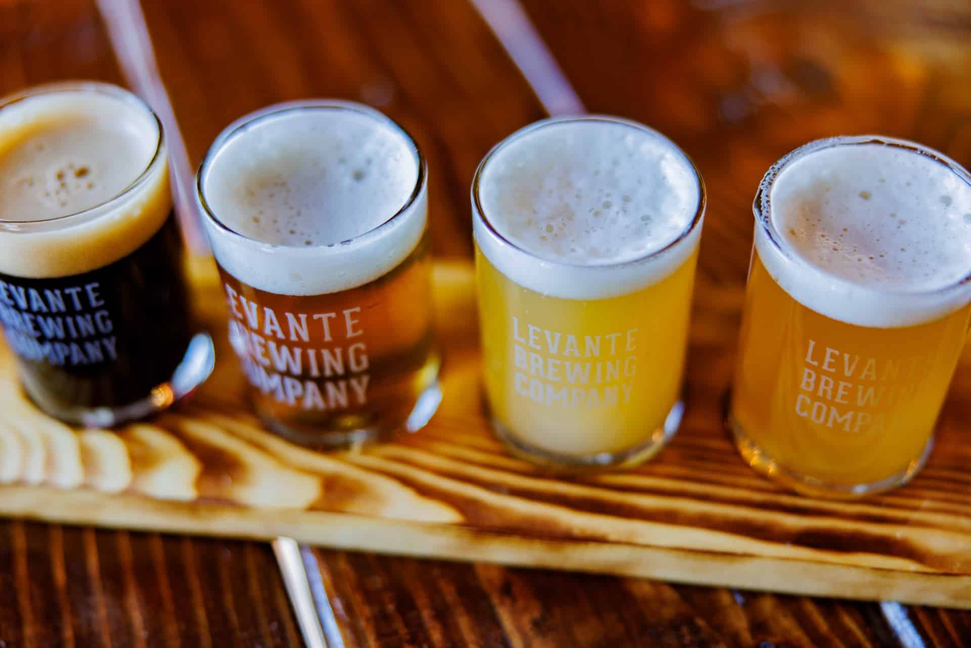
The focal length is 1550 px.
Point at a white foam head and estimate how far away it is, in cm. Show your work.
Position in the image: (586, 206)
Edges: (474, 208), (703, 206)
Span in pixels = √((703 - 474)² + (208 - 206)²) = 229 px
Actual span ≈ 6.1 cm
Distance = focal length · actual span / span in pixels = 1550 · 6.1 / 229 = 41.3 cm
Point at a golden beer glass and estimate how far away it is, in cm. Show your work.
Position in the image: (585, 289)
Edges: (582, 466), (588, 117)
Span in pixels = √((588 - 582)² + (466 - 117)²) = 349 px
Actual span ≈ 9.4 cm
Distance = focal length · actual span / span in pixels = 1550 · 9.4 / 349 = 41.7 cm
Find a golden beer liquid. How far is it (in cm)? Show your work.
Position in the image: (582, 361)
Edges: (485, 363), (683, 361)
Span in pixels = √((683 - 485)² + (363 - 361)²) = 198 px
Actual span ≈ 5.4 cm
Distance = focal length · actual span / span in pixels = 1550 · 5.4 / 198 = 42.3 cm
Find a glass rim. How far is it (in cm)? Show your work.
Position in the image: (588, 119)
Edges: (472, 181), (707, 196)
Span in pixels = √((707 - 472)² + (196 - 181)²) = 235 px
Actual span ≈ 6.2 cm
Distance = focal length · actual span / span in pixels = 1550 · 6.2 / 235 = 40.9 cm
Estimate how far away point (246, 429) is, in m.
0.464
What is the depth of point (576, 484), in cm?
44.3
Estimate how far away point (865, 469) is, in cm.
42.8
